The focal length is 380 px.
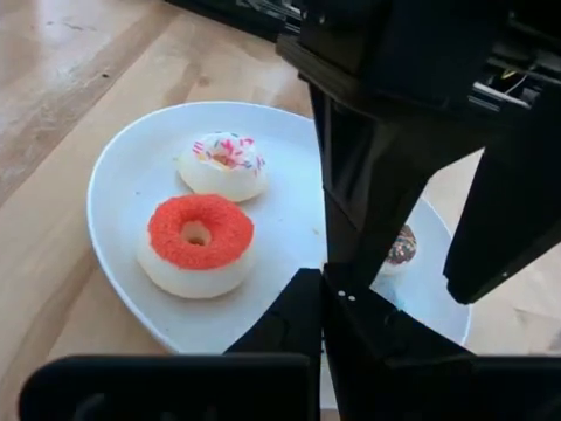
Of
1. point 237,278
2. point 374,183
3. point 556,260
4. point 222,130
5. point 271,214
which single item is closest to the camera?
point 374,183

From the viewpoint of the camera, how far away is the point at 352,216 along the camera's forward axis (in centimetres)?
11.0

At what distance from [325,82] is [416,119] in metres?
0.024

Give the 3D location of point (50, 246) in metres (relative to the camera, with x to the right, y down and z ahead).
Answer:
(-0.092, 0.014, 0.151)

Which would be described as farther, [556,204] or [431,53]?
[556,204]

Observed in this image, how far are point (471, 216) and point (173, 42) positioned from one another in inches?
11.63

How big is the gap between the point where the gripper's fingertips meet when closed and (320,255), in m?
0.087

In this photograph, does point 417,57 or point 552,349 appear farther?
point 552,349

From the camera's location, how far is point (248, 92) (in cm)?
31.1

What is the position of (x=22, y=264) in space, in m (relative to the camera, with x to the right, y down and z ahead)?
(-0.097, 0.021, 0.142)

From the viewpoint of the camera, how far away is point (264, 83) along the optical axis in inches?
13.21

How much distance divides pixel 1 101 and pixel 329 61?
0.196 metres

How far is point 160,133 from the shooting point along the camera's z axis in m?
0.201

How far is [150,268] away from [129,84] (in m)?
0.164

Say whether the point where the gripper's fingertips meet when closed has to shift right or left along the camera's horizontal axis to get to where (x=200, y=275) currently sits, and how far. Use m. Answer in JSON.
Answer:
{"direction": "left", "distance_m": 0.043}

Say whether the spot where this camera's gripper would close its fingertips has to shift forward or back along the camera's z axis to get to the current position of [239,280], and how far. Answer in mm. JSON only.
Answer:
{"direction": "forward", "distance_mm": 52}

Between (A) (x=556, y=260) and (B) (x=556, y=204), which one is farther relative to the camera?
(A) (x=556, y=260)

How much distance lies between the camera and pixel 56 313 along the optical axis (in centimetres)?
13.3

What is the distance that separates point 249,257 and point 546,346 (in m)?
0.180

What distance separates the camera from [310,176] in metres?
0.241

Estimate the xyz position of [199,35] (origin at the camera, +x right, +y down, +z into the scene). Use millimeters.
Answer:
(-78, -168, 362)

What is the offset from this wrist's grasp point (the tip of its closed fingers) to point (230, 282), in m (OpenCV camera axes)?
(-0.032, 0.011, 0.049)

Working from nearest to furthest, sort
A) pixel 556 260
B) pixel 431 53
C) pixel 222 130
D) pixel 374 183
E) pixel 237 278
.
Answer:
pixel 431 53, pixel 374 183, pixel 237 278, pixel 222 130, pixel 556 260

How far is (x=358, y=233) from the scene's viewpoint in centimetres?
10.9

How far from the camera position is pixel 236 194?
0.202 meters

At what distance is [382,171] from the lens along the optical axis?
0.098 m

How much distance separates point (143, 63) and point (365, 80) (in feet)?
0.839
